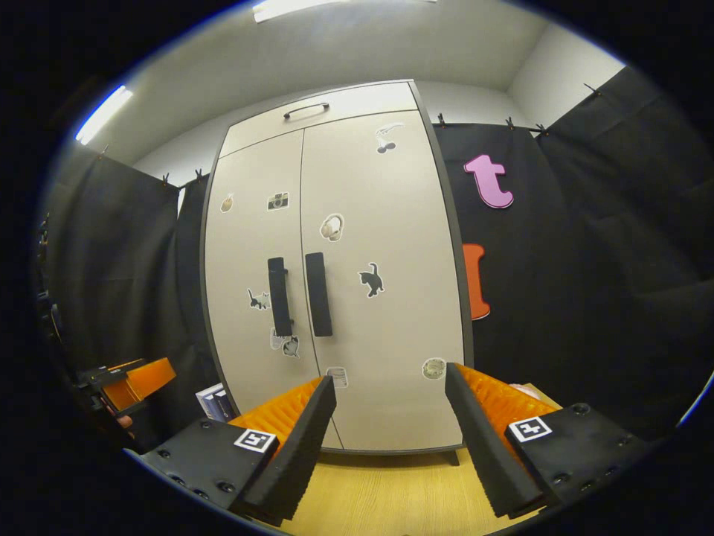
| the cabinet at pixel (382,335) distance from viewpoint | 37.8 cm. |
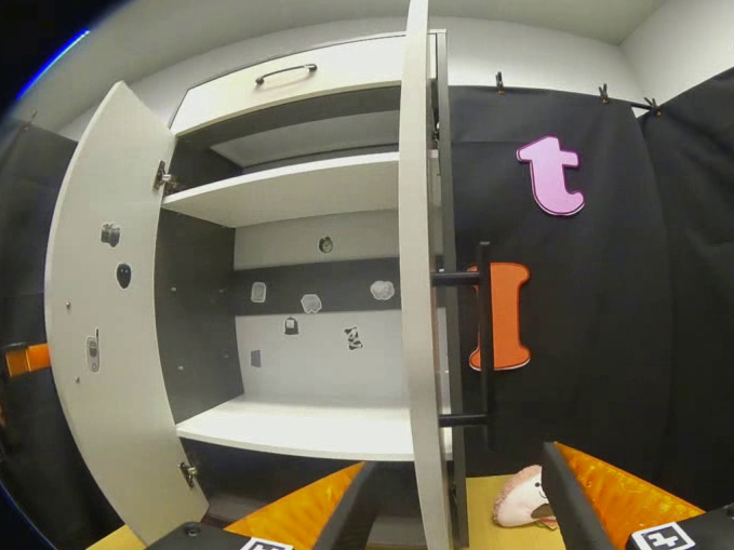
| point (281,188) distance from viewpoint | 54.3 cm. |
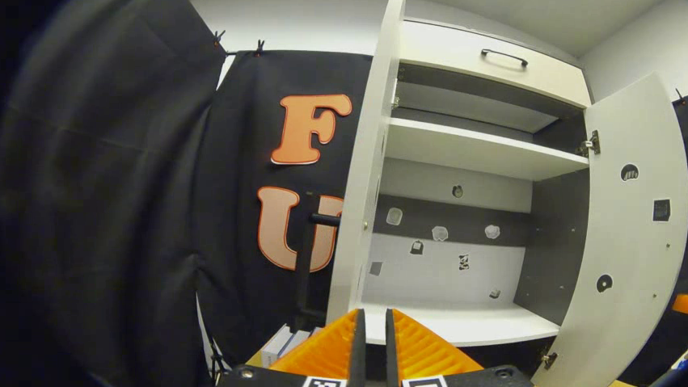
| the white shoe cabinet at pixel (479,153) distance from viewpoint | 48.0 cm. |
